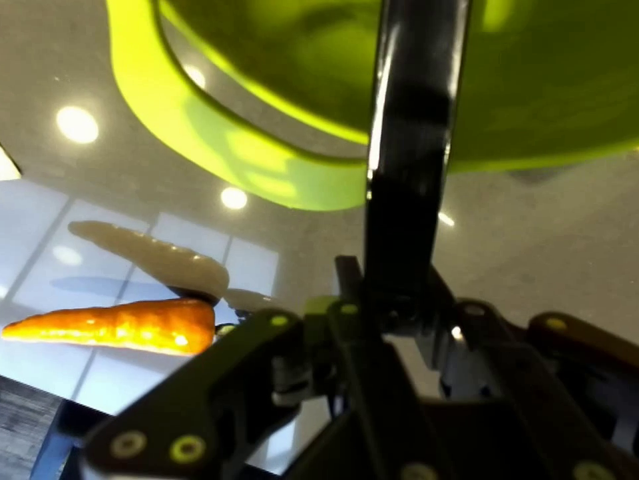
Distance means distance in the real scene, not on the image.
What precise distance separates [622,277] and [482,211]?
0.330 feet

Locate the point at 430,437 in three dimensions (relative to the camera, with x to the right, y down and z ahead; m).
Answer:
(0.017, 0.031, 0.077)

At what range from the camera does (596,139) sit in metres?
0.13

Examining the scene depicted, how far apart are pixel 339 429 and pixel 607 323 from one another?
1.009 ft

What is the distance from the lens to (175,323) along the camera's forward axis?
32.8 centimetres

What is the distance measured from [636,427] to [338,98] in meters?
0.11

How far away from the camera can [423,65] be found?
0.11m

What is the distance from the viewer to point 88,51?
0.22 meters

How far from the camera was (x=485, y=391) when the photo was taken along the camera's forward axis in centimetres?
10.2

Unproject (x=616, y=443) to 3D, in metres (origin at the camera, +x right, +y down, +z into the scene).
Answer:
(0.064, 0.044, 0.109)

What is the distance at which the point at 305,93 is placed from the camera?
0.474ft

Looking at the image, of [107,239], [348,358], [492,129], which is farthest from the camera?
[107,239]

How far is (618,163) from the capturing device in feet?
0.78

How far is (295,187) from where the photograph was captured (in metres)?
0.15

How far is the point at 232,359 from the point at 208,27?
0.277 ft

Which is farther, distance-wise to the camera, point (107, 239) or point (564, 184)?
point (107, 239)

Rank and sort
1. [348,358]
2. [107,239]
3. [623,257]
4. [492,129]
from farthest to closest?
[107,239]
[623,257]
[492,129]
[348,358]

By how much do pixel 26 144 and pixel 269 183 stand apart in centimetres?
19.0

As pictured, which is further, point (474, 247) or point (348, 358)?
point (474, 247)

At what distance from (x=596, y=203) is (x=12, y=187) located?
0.34 meters

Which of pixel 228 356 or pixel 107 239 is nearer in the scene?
pixel 228 356

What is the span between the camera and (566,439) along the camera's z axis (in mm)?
77

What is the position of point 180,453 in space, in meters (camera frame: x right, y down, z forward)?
(-0.024, 0.036, 0.082)
